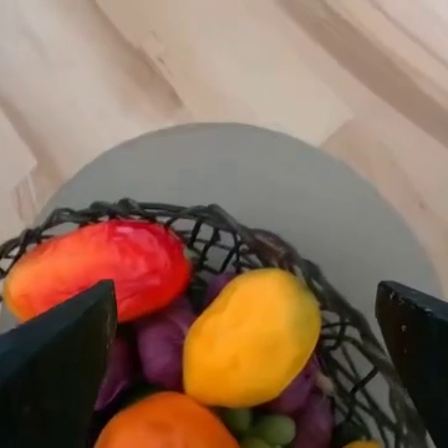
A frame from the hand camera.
image from the wrist: is it up or down to get on the yellow fruit
Down

Project the fingertip-to-red pepper vector onto the approach axis: how long is it? Report lengths in cm.
About 9.2 centimeters

what sideways move puts the gripper in line with the red pepper? Report lengths in cm.
7.0 centimeters to the left

